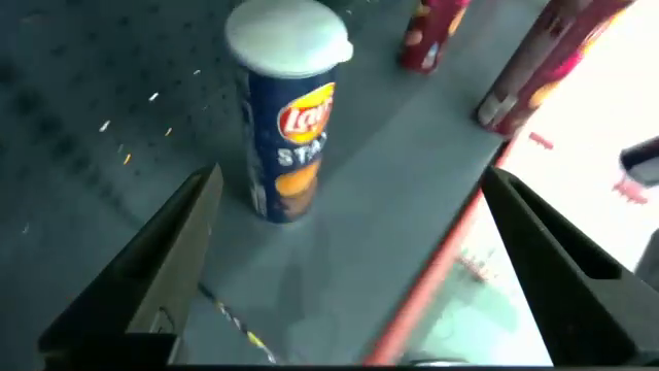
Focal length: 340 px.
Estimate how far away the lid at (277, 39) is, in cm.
20.3
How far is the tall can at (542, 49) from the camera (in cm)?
37.0
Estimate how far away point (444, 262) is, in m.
0.37
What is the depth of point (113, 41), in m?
0.27
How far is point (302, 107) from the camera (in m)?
0.22
